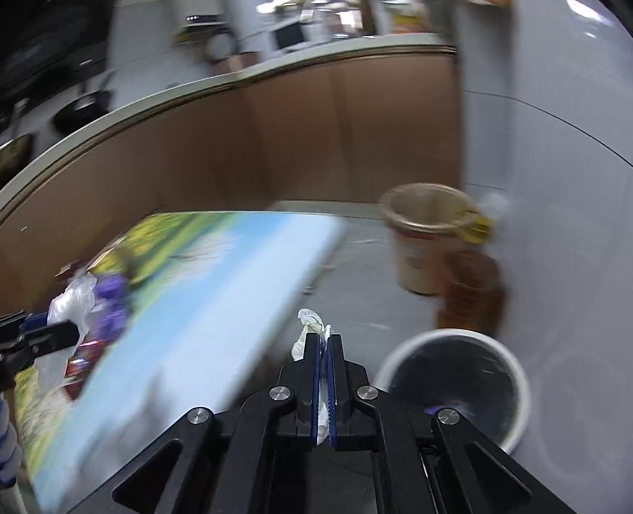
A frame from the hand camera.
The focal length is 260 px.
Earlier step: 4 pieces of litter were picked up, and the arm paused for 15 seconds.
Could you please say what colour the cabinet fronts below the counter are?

Brown

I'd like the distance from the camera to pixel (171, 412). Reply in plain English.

The estimated depth of pixel (171, 412) from the camera is 6.7 inches.

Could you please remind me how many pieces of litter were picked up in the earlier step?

4 pieces

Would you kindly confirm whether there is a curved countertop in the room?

Yes, there is

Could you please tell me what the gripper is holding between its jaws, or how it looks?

A crumpled white item

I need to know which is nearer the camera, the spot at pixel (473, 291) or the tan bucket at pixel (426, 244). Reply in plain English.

Out of the spot at pixel (473, 291) and the tan bucket at pixel (426, 244), closest to the camera is the spot at pixel (473, 291).

